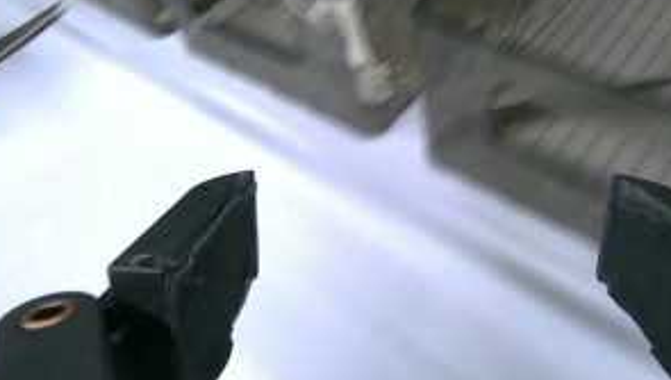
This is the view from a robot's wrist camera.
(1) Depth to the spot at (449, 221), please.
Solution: 7.7 in
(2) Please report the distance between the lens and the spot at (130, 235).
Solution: 8.9 in
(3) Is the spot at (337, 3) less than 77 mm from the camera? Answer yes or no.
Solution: no
